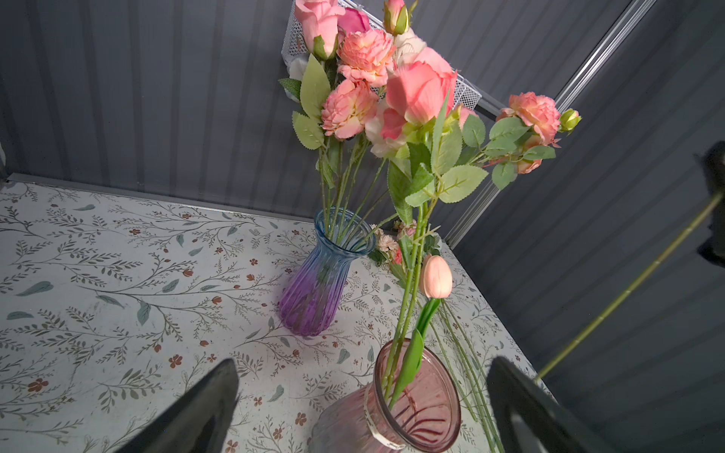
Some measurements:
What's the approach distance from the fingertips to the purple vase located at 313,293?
Approximately 10.4 inches.
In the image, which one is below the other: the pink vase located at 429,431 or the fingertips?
In the image, the pink vase located at 429,431 is below the fingertips.
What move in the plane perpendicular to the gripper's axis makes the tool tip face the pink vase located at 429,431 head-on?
Move 2.7 inches to the right and 7.7 inches down.
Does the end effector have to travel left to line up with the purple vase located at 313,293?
yep
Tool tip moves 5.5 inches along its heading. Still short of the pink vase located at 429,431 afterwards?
nope
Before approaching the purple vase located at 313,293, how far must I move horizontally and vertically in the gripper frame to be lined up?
In the tool frame, pointing the fingers straight at the purple vase located at 313,293 calls for a shift of 3.0 inches to the left and 7.4 inches down.
